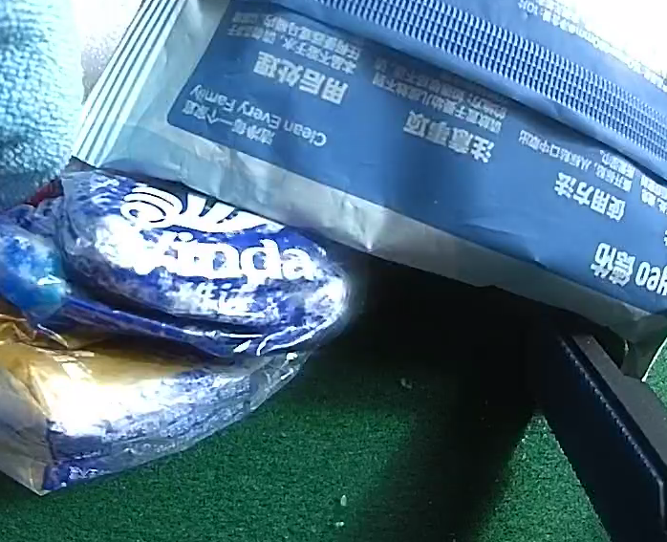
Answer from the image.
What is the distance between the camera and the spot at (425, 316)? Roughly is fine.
The distance between the lens and the spot at (425, 316) is 123 millimetres.

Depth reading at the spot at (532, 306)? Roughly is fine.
The range from the camera to the spot at (532, 306) is 107 millimetres.

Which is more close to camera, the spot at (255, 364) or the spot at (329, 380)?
Measured from the camera, the closer of the spot at (255, 364) and the spot at (329, 380) is the spot at (255, 364).

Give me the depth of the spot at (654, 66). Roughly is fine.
The distance between the lens and the spot at (654, 66) is 94 millimetres.

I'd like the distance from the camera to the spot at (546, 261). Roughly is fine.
The spot at (546, 261) lies at roughly 94 millimetres from the camera.

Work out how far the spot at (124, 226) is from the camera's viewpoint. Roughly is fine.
The image puts the spot at (124, 226) at a depth of 83 millimetres.

